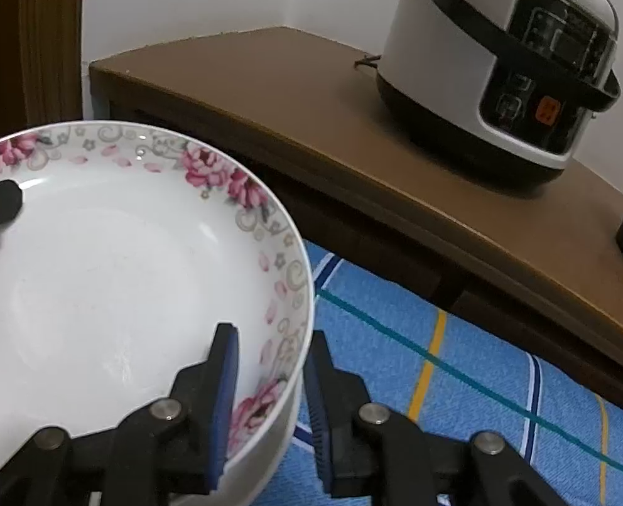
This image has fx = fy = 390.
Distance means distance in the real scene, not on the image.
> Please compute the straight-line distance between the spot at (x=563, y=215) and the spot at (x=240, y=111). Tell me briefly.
Straight line: 30.9 cm.
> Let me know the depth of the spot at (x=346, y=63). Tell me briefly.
Roughly 45.9 cm from the viewpoint.
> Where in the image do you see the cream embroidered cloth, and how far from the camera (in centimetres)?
I can't spot any cream embroidered cloth.
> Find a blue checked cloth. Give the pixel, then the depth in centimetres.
(x=498, y=415), 19.2 cm
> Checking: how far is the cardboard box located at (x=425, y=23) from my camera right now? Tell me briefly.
I can't spot any cardboard box.
